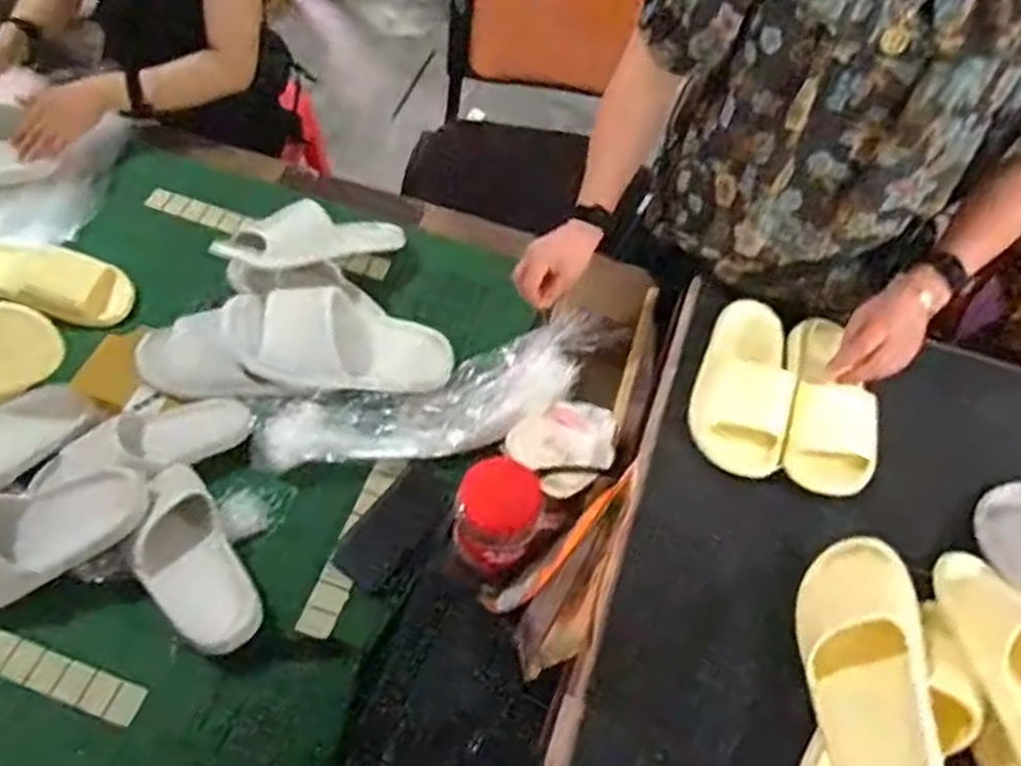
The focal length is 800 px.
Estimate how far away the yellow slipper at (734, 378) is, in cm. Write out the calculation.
Edges: (763, 303), (725, 472)
True size across the line of sight: about 21.1 cm
Size in the image = sqrt((763 - 725)^2 + (472 - 303)^2) = 173 px
Distance = focal length * true size / size in the image = 800 * 21.1 / 173 = 97.6 cm
